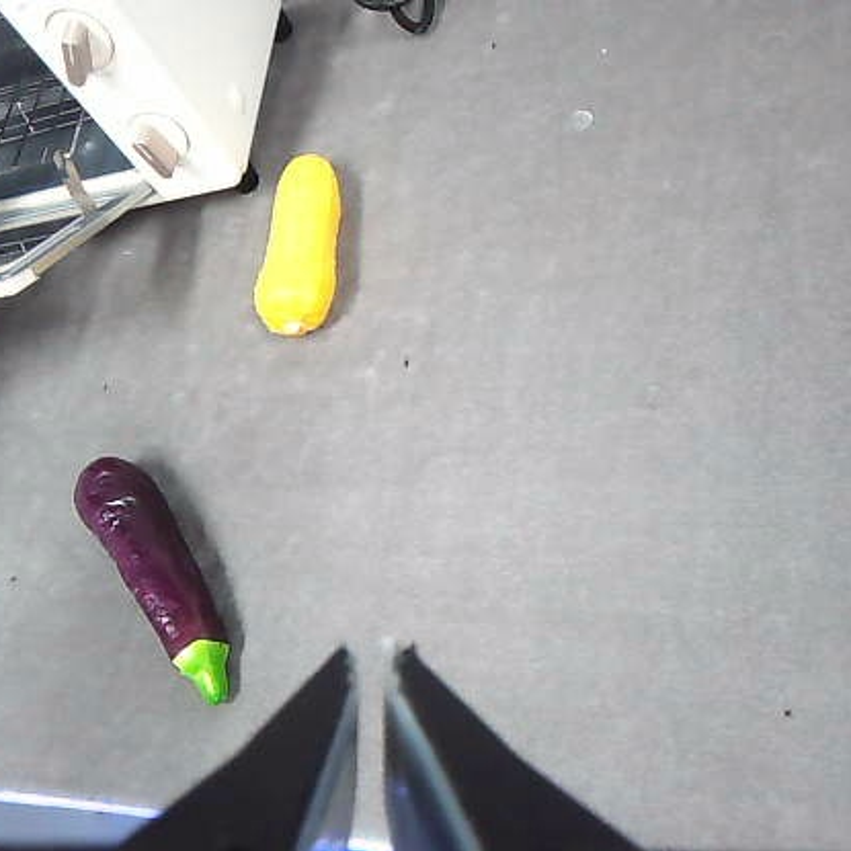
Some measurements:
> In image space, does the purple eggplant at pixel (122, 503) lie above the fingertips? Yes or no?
Yes.
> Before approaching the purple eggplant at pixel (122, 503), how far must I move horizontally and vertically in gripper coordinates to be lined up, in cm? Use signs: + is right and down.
-14.4, 12.2
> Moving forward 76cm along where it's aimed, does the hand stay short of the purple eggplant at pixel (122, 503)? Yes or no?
No.
